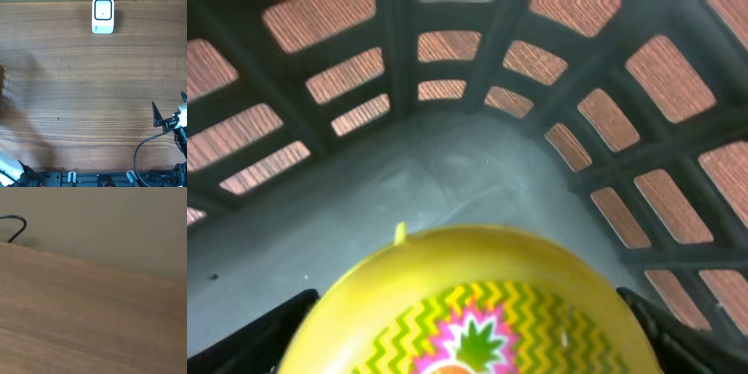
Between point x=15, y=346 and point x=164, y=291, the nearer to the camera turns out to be point x=15, y=346.
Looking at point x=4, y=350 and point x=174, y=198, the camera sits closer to point x=4, y=350.
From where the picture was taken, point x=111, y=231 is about 61.9cm away.
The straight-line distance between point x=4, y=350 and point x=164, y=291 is 28.8cm.
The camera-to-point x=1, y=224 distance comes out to 61.7cm.
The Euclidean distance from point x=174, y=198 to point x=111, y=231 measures 9.5cm.
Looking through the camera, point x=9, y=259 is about 56.6cm away.
